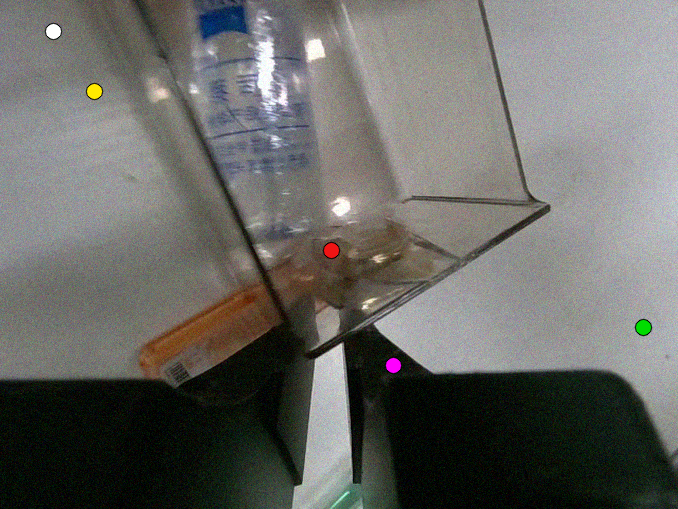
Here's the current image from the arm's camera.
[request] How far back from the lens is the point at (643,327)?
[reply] 10.6 in
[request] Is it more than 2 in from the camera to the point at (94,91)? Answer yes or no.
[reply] yes
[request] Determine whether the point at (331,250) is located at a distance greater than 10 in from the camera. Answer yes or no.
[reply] no
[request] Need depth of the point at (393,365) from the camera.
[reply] 3.3 in
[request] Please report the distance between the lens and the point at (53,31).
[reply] 4.7 in
